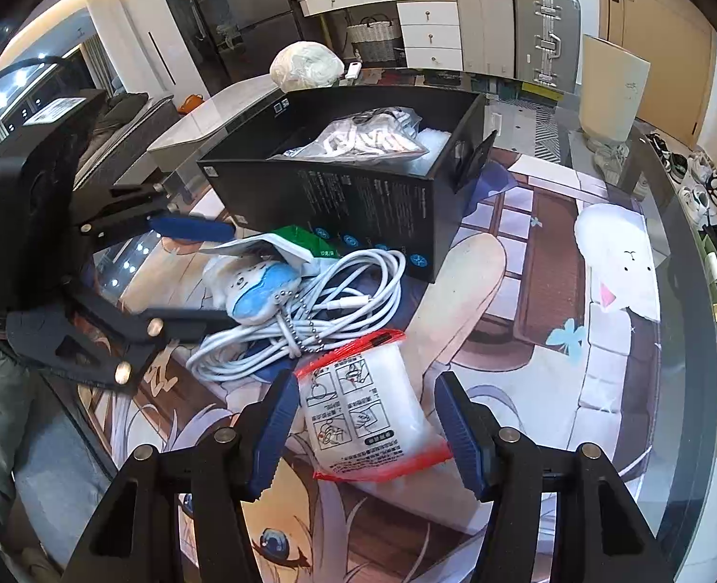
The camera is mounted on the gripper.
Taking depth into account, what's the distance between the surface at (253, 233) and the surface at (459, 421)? Roughly 20.5 cm.
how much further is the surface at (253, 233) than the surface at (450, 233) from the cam 6.2 cm more distance.
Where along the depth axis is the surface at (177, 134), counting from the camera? It's 85.4 cm away.
